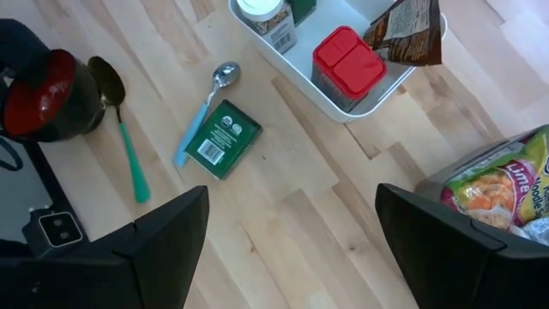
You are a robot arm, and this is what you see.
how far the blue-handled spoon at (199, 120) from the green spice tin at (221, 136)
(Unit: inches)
1.8 inches
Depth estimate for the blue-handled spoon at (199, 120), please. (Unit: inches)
13.9 inches
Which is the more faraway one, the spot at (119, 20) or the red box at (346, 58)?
the spot at (119, 20)
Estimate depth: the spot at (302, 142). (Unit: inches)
13.8 inches
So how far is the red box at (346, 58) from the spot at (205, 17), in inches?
8.7 inches
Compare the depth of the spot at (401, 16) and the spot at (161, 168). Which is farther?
the spot at (161, 168)
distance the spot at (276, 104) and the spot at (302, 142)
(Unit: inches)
2.3 inches
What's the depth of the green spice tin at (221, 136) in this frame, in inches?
13.1 inches
